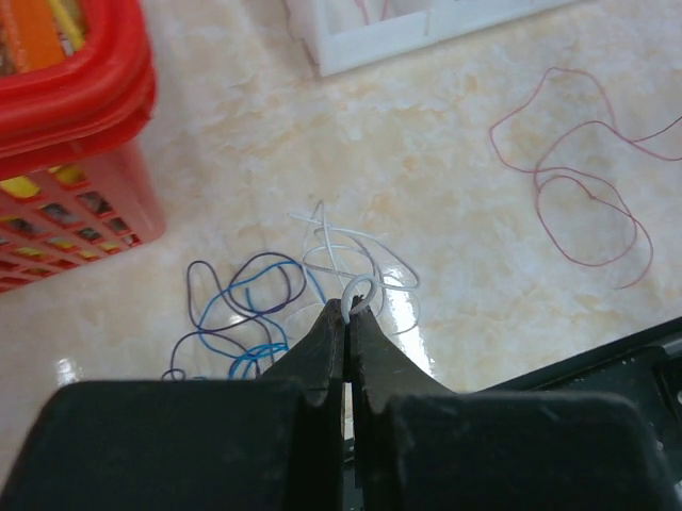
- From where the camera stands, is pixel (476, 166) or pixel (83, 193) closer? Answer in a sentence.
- That's pixel (83, 193).
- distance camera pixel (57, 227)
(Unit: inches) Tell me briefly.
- Around 7.3in.
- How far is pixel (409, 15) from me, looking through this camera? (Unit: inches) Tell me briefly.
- Roughly 13.8in.
